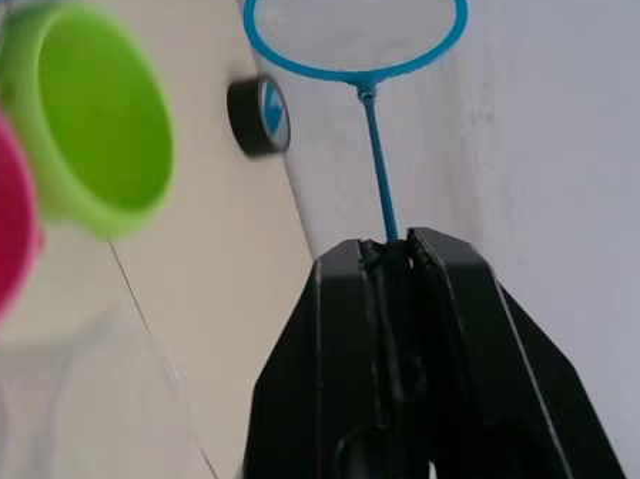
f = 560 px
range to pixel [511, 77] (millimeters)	625
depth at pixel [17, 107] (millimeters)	223
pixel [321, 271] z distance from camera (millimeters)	76
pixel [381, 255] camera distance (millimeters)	84
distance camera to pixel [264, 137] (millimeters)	585
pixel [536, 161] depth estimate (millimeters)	656
